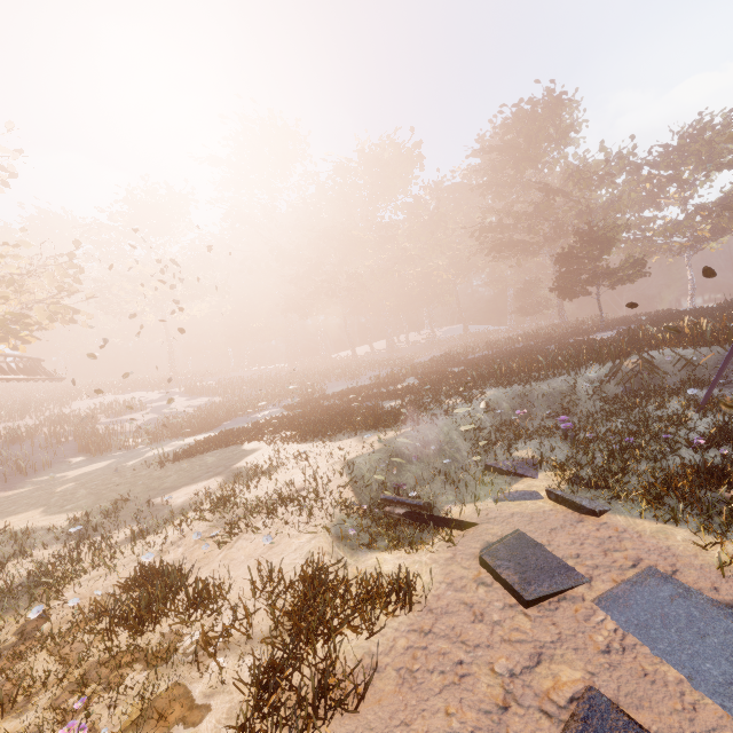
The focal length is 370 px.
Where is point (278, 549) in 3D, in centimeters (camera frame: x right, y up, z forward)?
(-183, -382, 766)

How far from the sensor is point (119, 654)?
5477mm

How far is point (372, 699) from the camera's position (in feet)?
13.7

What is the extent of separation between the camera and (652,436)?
31.1 feet

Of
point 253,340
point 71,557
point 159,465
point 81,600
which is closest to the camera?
point 81,600

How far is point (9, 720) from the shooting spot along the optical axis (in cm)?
469

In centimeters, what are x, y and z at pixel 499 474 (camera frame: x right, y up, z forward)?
(345, -280, 948)

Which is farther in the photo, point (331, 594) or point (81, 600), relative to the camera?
point (81, 600)

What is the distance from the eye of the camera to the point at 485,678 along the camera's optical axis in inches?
162

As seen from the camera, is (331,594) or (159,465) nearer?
(331,594)

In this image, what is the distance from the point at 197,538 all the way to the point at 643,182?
187 feet

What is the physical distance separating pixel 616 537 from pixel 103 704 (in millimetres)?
7652

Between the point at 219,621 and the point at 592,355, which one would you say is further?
the point at 592,355

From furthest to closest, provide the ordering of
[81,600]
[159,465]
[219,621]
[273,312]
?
[273,312], [159,465], [81,600], [219,621]

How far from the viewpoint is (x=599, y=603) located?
4.78 meters

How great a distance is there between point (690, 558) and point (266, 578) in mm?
6640

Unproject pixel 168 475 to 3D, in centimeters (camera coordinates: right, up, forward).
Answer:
(-793, -439, 1472)

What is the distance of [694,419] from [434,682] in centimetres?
1045

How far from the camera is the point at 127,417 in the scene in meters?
32.8

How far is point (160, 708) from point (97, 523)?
30.1ft

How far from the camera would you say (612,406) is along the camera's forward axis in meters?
12.3

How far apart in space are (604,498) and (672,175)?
52776mm

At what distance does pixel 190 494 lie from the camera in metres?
12.5
